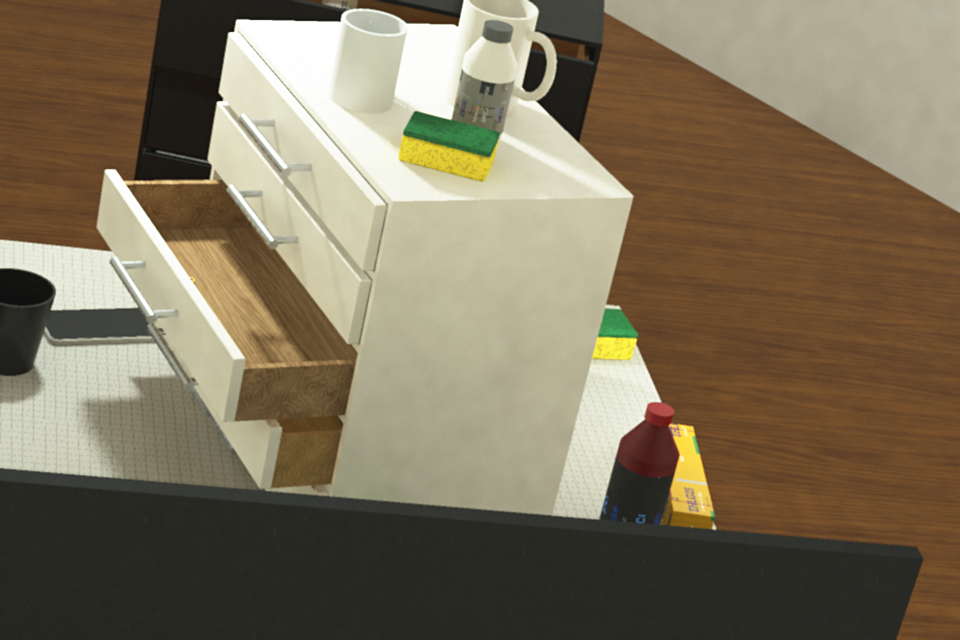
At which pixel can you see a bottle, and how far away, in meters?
[487,79], 2.459 meters

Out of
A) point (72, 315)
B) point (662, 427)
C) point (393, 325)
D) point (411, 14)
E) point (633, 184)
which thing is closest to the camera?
point (393, 325)

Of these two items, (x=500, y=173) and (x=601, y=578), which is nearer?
(x=601, y=578)

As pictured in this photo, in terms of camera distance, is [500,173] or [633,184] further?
[633,184]

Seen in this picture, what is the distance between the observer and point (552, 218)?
2.436 metres

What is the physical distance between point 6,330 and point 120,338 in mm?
182

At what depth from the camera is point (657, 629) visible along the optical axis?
2228 mm

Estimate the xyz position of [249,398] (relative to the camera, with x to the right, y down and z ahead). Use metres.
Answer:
(-0.225, 0.077, 2.404)

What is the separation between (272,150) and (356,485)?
13.80 inches

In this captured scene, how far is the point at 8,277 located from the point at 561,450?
2.176 feet

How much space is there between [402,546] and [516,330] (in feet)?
1.342

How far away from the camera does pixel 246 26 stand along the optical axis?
2666mm

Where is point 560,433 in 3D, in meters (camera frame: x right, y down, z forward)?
(0.085, 0.119, 2.584)

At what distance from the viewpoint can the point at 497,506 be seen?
259.8 centimetres

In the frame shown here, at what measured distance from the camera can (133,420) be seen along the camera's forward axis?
2.709 metres

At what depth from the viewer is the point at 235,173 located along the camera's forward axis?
2663mm

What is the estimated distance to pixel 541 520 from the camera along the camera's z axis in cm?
216.2

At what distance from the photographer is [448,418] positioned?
250.8 cm
